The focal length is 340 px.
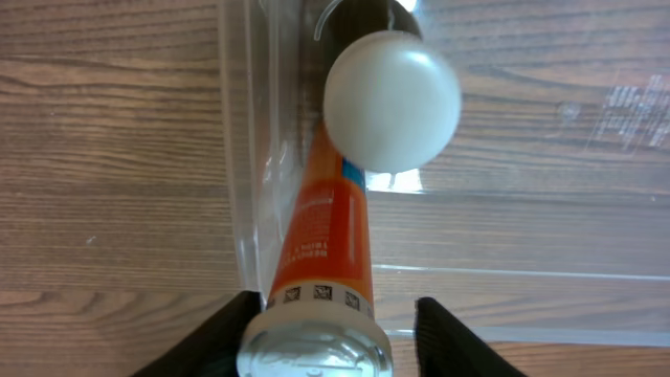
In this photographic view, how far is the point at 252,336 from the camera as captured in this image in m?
0.068

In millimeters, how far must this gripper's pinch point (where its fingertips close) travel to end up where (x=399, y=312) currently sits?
184

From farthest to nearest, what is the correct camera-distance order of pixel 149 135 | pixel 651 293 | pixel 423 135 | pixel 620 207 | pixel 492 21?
pixel 651 293 → pixel 620 207 → pixel 149 135 → pixel 492 21 → pixel 423 135

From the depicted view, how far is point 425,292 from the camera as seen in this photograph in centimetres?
25.3

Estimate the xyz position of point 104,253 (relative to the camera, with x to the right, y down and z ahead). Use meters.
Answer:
(-0.161, 0.045, 0.233)

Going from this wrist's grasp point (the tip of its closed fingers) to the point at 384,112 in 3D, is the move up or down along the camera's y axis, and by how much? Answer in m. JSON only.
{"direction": "up", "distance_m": 0.049}

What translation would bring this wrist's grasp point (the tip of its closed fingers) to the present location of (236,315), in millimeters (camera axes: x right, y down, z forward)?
(-22, -5, -19)

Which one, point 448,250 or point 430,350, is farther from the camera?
point 448,250

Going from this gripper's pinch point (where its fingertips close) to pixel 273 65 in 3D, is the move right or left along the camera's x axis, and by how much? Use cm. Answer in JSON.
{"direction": "left", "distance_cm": 3.2}

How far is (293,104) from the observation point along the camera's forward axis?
0.613ft

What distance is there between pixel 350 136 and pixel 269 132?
0.428 feet

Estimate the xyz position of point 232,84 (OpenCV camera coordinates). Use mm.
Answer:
(-56, -56, 182)

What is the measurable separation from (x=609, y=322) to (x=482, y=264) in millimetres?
132

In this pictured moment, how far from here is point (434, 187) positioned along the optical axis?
0.212 meters

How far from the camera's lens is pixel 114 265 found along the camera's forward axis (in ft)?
0.780

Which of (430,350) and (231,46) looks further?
(231,46)

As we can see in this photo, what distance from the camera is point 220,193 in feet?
0.696

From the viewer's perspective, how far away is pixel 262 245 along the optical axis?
0.757ft

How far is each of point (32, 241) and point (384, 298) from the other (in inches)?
9.75

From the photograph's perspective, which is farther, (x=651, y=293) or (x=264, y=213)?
(x=651, y=293)

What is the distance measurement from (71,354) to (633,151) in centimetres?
43.8

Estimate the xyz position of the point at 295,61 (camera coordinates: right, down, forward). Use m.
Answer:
(-0.021, -0.067, 0.177)

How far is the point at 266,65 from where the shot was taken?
0.177 m

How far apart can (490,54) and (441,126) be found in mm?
134

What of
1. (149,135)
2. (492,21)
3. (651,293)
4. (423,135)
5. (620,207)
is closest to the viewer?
(423,135)

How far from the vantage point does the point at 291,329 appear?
0.216 feet

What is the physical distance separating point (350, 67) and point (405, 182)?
151mm
